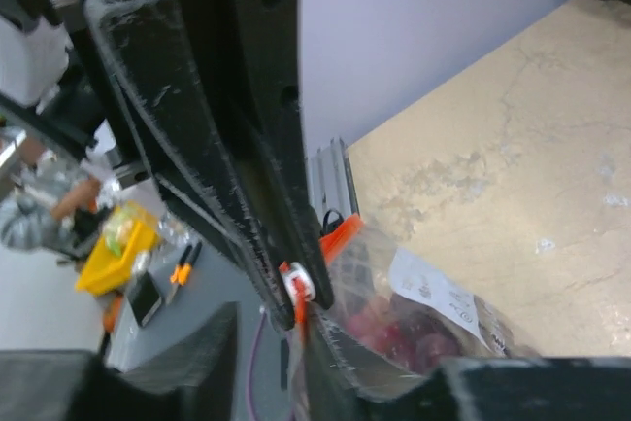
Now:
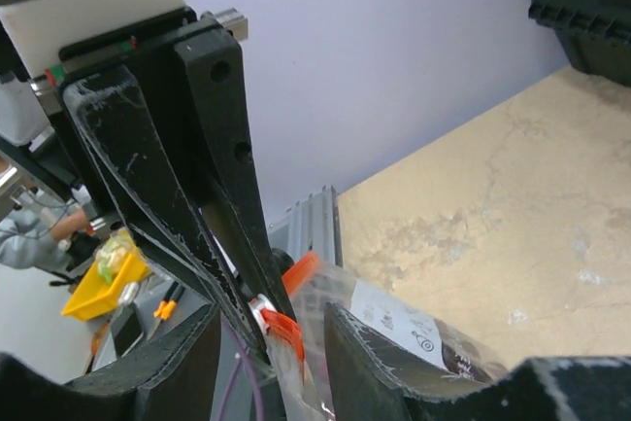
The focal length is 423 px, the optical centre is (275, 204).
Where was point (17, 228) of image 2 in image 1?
[21, 210]
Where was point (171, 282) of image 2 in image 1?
[184, 248]
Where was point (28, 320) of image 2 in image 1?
[39, 301]
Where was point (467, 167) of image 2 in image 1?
[481, 106]
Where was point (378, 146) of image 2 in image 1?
[386, 93]
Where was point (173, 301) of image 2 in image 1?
[188, 265]
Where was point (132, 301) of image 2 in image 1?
[146, 270]
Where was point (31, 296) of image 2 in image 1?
[39, 277]
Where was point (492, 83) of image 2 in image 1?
[502, 18]
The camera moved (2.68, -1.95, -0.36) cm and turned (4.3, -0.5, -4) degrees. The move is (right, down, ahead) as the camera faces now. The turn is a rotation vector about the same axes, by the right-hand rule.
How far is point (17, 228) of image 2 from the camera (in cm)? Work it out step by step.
In image 1: (21, 210)
Lens distortion: small
With the camera's turn undone = (21, 210) rotated by (-4.3, 0.5, 4) degrees = (25, 224)
Parallax in x = 25 − 17 = 8 px, too small to triangulate
Depth ≈ 156.5 cm
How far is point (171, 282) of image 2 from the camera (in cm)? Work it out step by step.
In image 1: (184, 248)
Lens distortion: small
With the camera's turn undone = (184, 248) rotated by (-4.3, 0.5, 4) degrees = (183, 274)
Parallax in x = 183 − 171 = 12 px
Pixels from centre = 183 − 275 = -92 px
Depth = (focal length × move right − pixels from centre × move ahead) ÷ parallax = (423 × 2.68 − (-92) × (-0.36)) ÷ 12 = (1133.64 − 33.12) ÷ 12 = 1100.52 ÷ 12 = 91.7 cm
